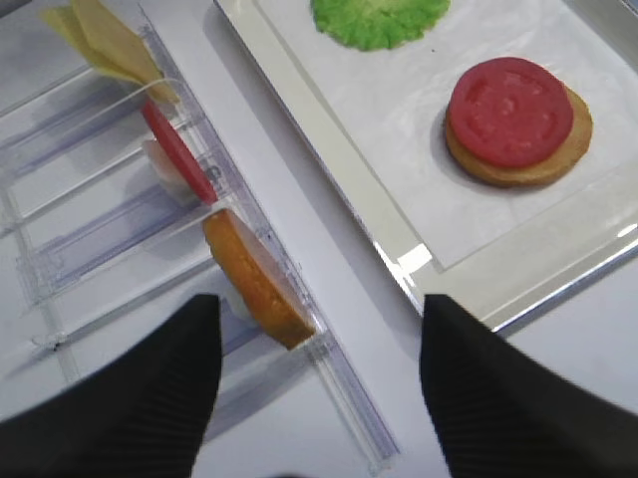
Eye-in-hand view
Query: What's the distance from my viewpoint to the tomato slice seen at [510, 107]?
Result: It's roughly 34.3 cm from the lens.
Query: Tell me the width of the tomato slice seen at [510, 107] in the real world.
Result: My estimate is 8.2 cm.
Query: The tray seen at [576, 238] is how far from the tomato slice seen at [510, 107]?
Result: 10.0 cm
